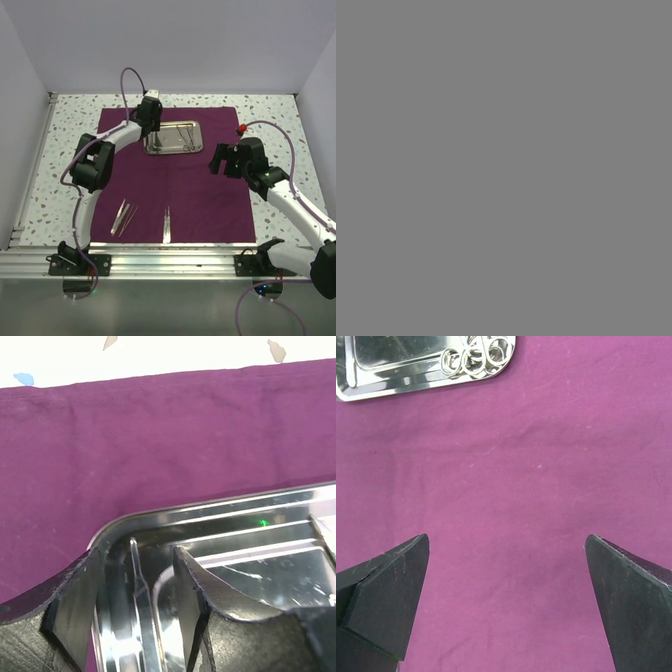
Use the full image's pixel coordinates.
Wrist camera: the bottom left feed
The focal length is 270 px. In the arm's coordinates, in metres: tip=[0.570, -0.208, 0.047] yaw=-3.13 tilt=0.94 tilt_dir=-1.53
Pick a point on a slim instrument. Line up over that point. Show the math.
Slim instrument: pixel (132, 546)
Where the gripper would land: (139, 548)
Error right in the picture ≈ -0.005 m
Error up in the picture ≈ 0.002 m
Picture right, in the arm's axes = (cos(yaw), sin(yaw)) = (cos(-3.13), sin(-3.13)) = (-1.000, -0.012)
Picture up, in the arm's axes = (-sin(yaw), cos(yaw)) = (0.012, -1.000)
Move = error right × picture right + error up × picture up = -0.005 × (-1.000, -0.012) + 0.002 × (0.012, -1.000) = (0.005, -0.002) m
Target = tip + move = (0.570, -0.208) + (0.005, -0.002) = (0.575, -0.210) m
Distance to move = √(0.005² + (-0.002)²) = 0.005 m
Lined up before the move (within 0.02 m)? 0.005 < 0.02, so yes
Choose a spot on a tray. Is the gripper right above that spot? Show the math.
Tray: pixel (231, 508)
Where the gripper would land: (139, 548)
Error right in the picture ≈ 0.057 m
Error up in the picture ≈ 0.026 m
Picture right, in the arm's axes = (cos(yaw), sin(yaw)) = (cos(-3.13), sin(-3.13)) = (-1.000, -0.012)
Picture up, in the arm's axes = (-sin(yaw), cos(yaw)) = (0.012, -1.000)
Move = error right × picture right + error up × picture up = 0.057 × (-1.000, -0.012) + 0.026 × (0.012, -1.000) = (-0.057, -0.027) m
Target = tip + move = (0.570, -0.208) + (-0.057, -0.027) = (0.513, -0.235) m
Distance to move = √((-0.057)² + (-0.027)²) = 0.063 m
Lined up (within 0.02 m)? 0.063 ≥ 0.02, so no
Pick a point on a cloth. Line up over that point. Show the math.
Cloth: pixel (49, 456)
Where the gripper would land: (139, 548)
Error right in the picture ≈ -0.059 m
Error up in the picture ≈ 0.060 m
Picture right, in the arm's axes = (cos(yaw), sin(yaw)) = (cos(-3.13), sin(-3.13)) = (-1.000, -0.012)
Picture up, in the arm's axes = (-sin(yaw), cos(yaw)) = (0.012, -1.000)
Move = error right × picture right + error up × picture up = -0.059 × (-1.000, -0.012) + 0.060 × (0.012, -1.000) = (0.060, -0.059) m
Target = tip + move = (0.570, -0.208) + (0.060, -0.059) = (0.630, -0.267) m
Distance to move = √(0.060² + (-0.059)²) = 0.084 m
Lined up before the move (within 0.02 m)? 0.084 ≥ 0.02, so no
